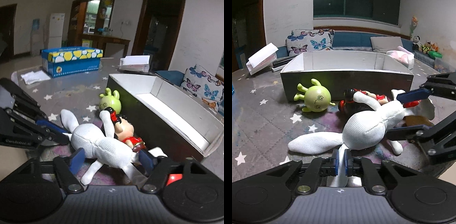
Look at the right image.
Q1. how far away is the round green toy at <317, 102> from the camera in this shot
Answer in cm.
A1. The round green toy at <317, 102> appears at a camera distance of 21.7 centimetres.

Q2. I need to know which is nearer the camera, the long white-lined box at <345, 81> or the pink pack at <402, 58>.
A2. When the long white-lined box at <345, 81> and the pink pack at <402, 58> are compared by distance to the camera, the closer is the long white-lined box.

Q3. Distance from camera: which is greater, the white plush rabbit at <364, 131> or the white tissue box at <261, 57>?
A3. Between the white plush rabbit at <364, 131> and the white tissue box at <261, 57>, the more distant from the lens is the white tissue box.

